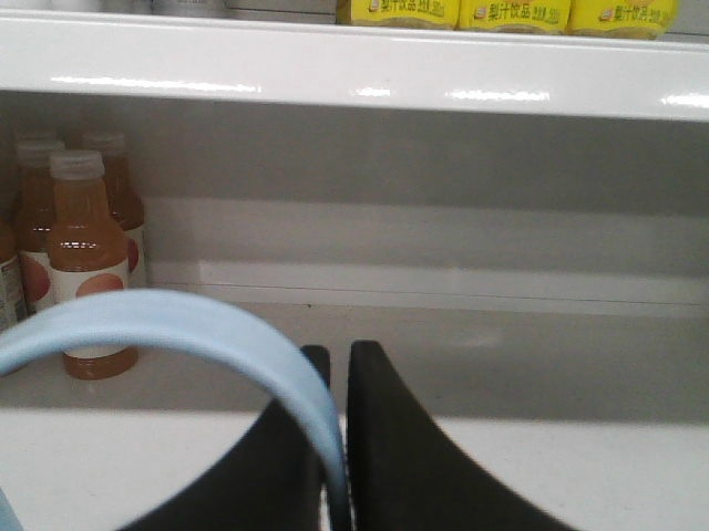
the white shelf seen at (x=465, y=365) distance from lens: 0.542 m
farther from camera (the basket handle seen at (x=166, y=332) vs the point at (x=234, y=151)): The point at (x=234, y=151)
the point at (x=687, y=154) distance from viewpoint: 0.597 m
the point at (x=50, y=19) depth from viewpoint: 0.216 m
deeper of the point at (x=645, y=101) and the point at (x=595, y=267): The point at (x=595, y=267)
